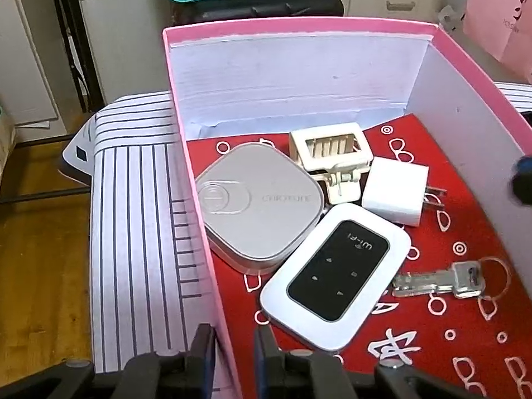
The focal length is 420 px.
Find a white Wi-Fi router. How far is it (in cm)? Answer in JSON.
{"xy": [334, 275], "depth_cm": 24.0}
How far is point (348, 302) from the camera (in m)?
0.23
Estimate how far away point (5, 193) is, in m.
1.16
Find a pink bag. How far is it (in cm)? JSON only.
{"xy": [519, 13], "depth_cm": 70.6}
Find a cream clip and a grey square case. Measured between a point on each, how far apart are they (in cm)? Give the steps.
Cream clip: at (331, 158), depth: about 27.0 cm
Grey square case: at (259, 205), depth: about 25.3 cm
Offset across the image: about 6.0 cm
Depth offset = 27.0 - 25.3 = 1.7 cm
Total distance = sqrt(offset across the image^2 + depth offset^2) = sqrt(6.0^2 + 1.7^2) = 6.2 cm
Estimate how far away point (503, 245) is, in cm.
24.5
